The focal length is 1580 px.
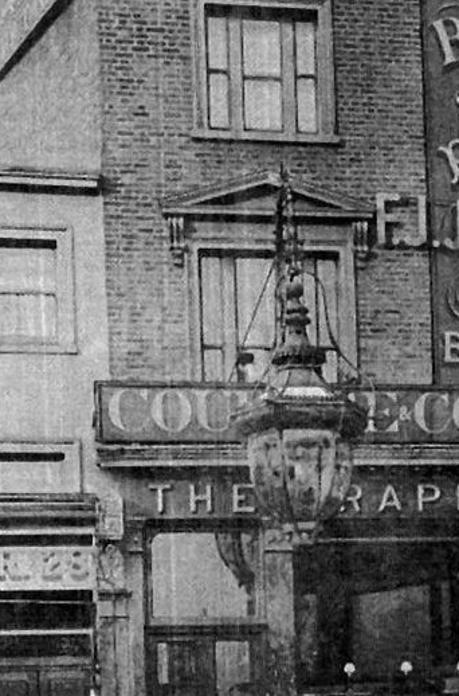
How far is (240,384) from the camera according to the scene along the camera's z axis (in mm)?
11727

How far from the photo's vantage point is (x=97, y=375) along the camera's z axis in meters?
11.7

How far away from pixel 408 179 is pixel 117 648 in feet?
13.7

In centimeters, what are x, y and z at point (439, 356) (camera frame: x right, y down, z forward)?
(162, 7, 1222)

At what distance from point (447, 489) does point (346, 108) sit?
3.04 meters

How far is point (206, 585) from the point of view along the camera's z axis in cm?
1179

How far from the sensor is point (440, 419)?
12135mm

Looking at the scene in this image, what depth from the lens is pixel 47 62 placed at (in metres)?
12.4

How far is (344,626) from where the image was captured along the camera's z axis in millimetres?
11876

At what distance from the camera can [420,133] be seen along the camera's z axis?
12309 millimetres

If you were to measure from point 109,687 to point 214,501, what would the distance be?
1.55 m

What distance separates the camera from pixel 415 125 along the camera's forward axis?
12.3 m

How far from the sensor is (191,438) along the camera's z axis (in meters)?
11.8

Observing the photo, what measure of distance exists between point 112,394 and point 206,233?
4.63 feet

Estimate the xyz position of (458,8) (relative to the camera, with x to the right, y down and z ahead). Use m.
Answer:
(1.81, -2.69, 12.52)

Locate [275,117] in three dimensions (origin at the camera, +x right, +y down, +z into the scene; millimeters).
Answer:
(354, -1759, 12065)

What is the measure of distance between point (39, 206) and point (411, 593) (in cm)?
404

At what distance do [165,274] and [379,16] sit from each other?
2647mm
